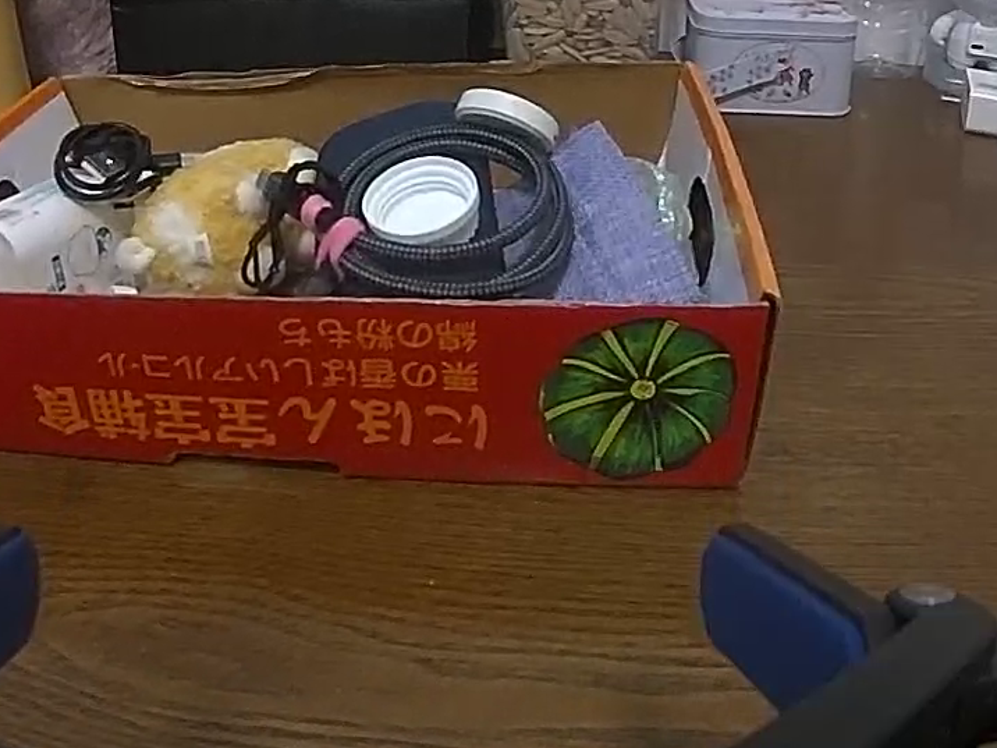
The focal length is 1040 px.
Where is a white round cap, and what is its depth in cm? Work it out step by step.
Pixel: (497, 105)
Edges: (461, 96), (560, 132)
Size in pixels = √((560 − 461)² + (132 − 96)²) = 105 px
Physical size ≈ 4.0 cm
Distance from the camera = focal length × physical size / size in pixels = 1040 × 4.0 / 105 = 39.6 cm
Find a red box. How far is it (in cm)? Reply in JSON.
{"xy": [567, 394], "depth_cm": 30.4}
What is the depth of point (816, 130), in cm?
58.1
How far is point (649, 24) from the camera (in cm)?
61.9
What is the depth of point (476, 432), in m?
0.317
